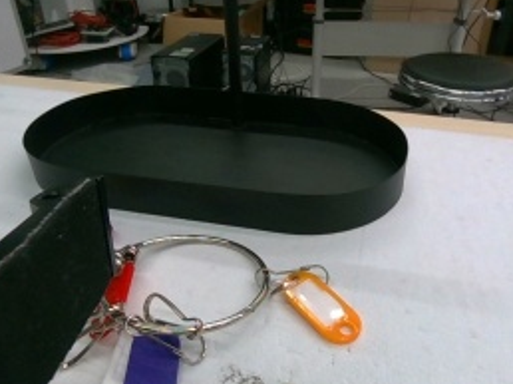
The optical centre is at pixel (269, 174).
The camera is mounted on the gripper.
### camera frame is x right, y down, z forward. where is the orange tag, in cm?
(2.5, 6.6, 22.3)

